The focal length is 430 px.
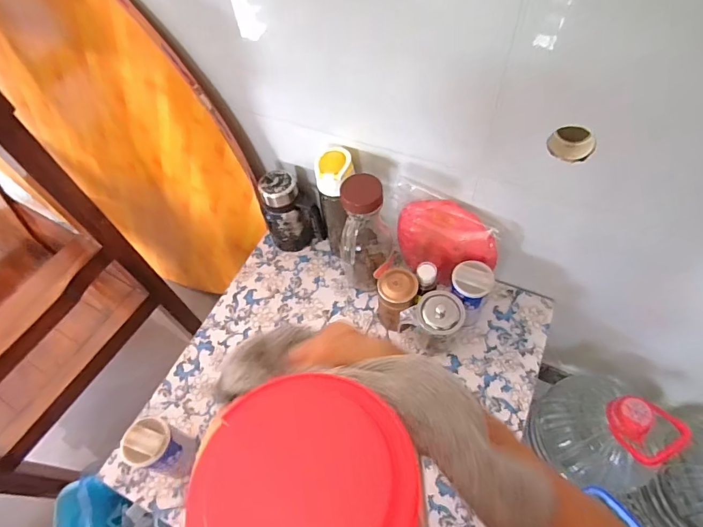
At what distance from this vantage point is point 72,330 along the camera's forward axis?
959 mm

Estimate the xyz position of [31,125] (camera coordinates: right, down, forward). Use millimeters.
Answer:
(-778, -337, 1052)

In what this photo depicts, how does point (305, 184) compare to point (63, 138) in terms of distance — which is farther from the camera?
point (63, 138)

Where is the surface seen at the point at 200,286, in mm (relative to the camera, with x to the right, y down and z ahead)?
(-488, 74, 1393)

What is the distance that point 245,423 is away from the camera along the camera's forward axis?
19.3cm

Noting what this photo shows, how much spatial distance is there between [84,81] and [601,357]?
1.148 m

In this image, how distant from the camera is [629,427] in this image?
28.70 inches

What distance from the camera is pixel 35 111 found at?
101.0 cm

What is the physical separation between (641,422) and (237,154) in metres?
0.835

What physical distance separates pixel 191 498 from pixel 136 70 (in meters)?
0.750

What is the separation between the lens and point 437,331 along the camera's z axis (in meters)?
0.682

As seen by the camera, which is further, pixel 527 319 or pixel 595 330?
pixel 595 330

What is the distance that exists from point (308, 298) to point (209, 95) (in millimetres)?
396

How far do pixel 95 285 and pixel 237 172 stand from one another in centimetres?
53.1

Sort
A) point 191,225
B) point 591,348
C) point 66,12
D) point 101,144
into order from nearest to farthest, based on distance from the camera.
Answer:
point 66,12, point 591,348, point 101,144, point 191,225

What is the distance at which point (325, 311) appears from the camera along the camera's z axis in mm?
812

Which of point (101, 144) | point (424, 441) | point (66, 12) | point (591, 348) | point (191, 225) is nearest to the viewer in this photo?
point (424, 441)

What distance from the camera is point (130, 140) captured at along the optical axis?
2.963 ft

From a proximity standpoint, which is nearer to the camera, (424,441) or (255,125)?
(424,441)

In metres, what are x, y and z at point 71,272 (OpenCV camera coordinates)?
(-0.506, 0.016, 0.779)

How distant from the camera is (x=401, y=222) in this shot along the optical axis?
2.556 ft

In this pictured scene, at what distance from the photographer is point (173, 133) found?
812 millimetres

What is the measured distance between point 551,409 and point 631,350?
191 millimetres
